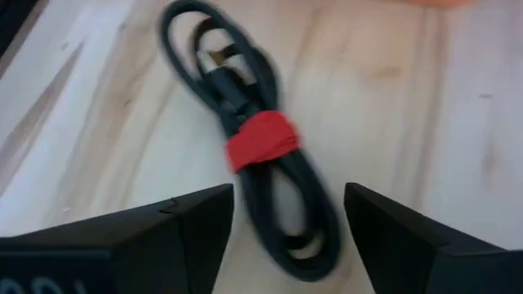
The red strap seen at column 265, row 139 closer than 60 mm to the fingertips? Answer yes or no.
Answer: yes
